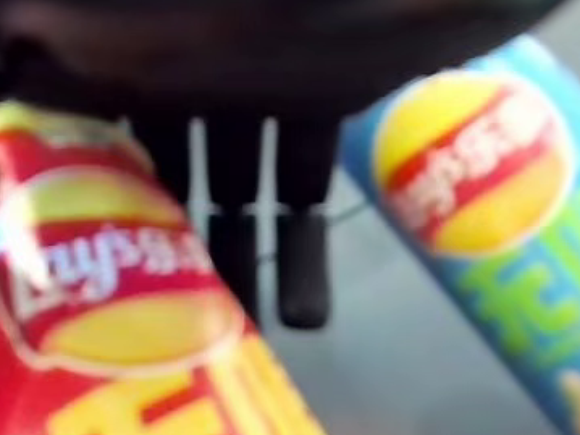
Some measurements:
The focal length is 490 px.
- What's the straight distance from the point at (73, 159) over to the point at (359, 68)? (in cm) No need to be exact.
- ~5 centimeters
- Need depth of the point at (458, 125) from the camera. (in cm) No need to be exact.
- ~14 centimeters
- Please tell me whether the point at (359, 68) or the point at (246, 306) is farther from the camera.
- The point at (246, 306)
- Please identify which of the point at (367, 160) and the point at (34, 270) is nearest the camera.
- The point at (34, 270)
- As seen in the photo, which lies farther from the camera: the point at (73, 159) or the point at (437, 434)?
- The point at (437, 434)
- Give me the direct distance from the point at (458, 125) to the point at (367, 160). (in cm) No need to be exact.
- ~3 centimeters
